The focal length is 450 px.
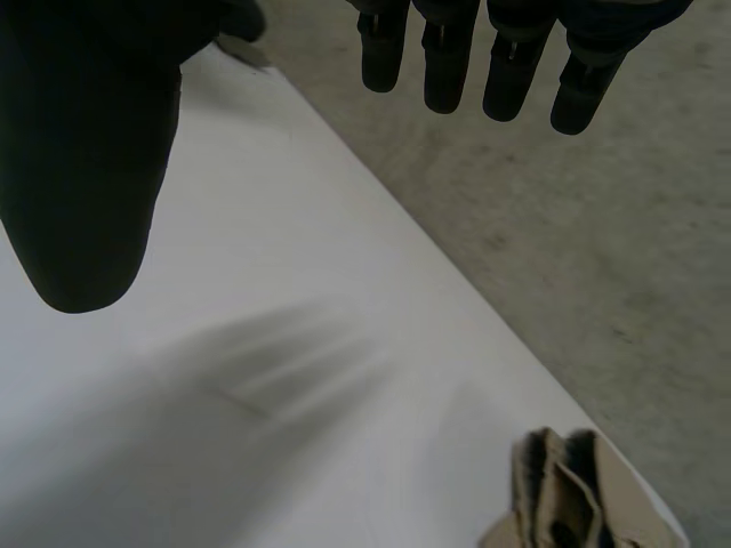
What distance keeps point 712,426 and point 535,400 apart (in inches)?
9.69

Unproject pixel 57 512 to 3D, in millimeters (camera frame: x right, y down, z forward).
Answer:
(-109, 87, 160)

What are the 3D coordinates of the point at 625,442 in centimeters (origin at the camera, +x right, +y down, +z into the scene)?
(36.6, 23.9, 61.8)

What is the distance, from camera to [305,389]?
287mm

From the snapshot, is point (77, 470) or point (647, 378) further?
point (647, 378)

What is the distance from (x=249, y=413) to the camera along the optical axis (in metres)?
0.24

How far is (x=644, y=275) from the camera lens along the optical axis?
58.6 centimetres

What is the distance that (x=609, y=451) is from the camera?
32.4 centimetres

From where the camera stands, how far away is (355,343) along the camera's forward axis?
0.36 metres

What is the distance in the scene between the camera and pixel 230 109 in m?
0.52

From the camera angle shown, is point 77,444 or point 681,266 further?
point 681,266

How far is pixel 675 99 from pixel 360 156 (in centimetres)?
44.4

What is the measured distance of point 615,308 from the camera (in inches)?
23.88

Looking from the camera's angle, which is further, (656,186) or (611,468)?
(656,186)

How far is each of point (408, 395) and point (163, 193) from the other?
0.794 ft

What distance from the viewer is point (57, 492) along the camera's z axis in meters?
0.16

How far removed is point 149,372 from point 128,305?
0.142 feet
